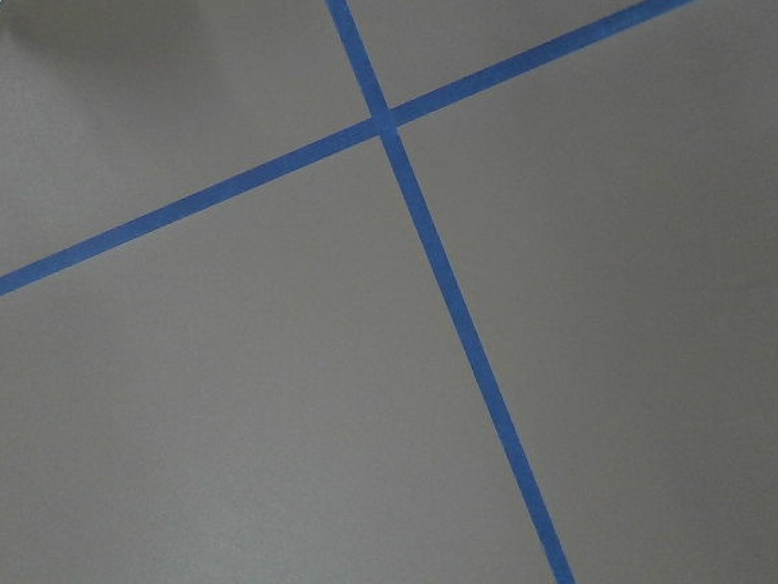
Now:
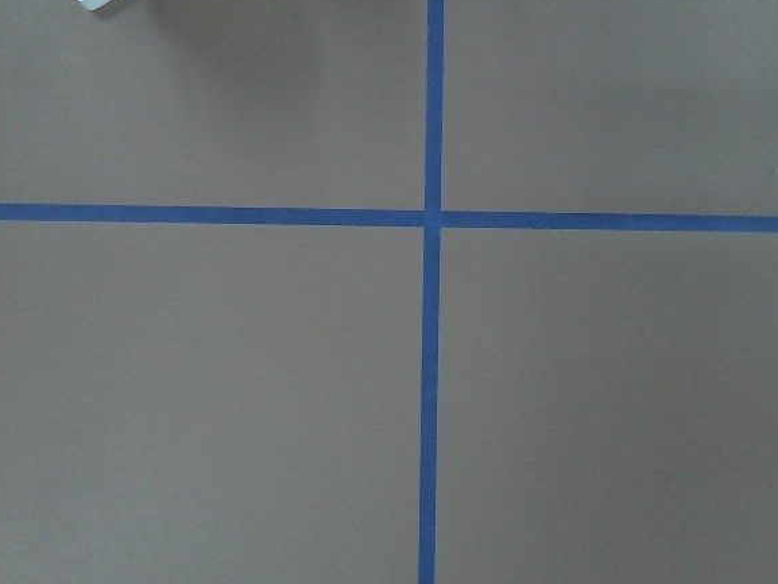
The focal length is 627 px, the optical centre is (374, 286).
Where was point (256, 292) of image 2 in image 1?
[241, 272]
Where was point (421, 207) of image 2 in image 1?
[367, 115]
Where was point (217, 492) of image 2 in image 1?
[290, 480]
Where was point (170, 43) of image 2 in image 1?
[49, 62]
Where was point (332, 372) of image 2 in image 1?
[349, 321]
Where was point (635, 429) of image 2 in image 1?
[690, 251]
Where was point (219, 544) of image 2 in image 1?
[312, 527]
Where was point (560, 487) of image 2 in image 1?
[631, 343]
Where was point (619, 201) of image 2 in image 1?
[577, 13]
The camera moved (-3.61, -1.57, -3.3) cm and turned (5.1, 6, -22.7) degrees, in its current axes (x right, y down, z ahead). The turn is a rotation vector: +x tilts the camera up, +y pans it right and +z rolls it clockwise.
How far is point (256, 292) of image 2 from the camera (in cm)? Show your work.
Same point in image 1: (241, 272)
Lens distortion: small
Corrected for the turn = (241, 272) rotated by (-5.1, -6, 22.7) degrees = (178, 262)
Parallax in x = 178 - 256 = -78 px
Pixels from centre = 178 - 374 = -196 px
Depth = (focal length * move right - pixels from centre * move ahead) / parallax = (627 * (-3.61) - (-196) * (-3.3)) / (-78) = (-2263.47 - 646.8) / (-78) = -2910.27 / (-78) = 37.3 cm
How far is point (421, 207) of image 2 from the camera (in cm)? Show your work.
Same point in image 1: (367, 115)
Lens distortion: small
Corrected for the turn = (367, 115) rotated by (-5.1, -6, 22.7) degrees = (358, 170)
Parallax in x = 358 - 421 = -63 px
Pixels from centre = 358 - 374 = -16 px
Depth = (focal length * move right - pixels from centre * move ahead) / parallax = (627 * (-3.61) - (-16) * (-3.3)) / (-63) = (-2263.47 - 52.8) / (-63) = -2316.27 / (-63) = 36.8 cm
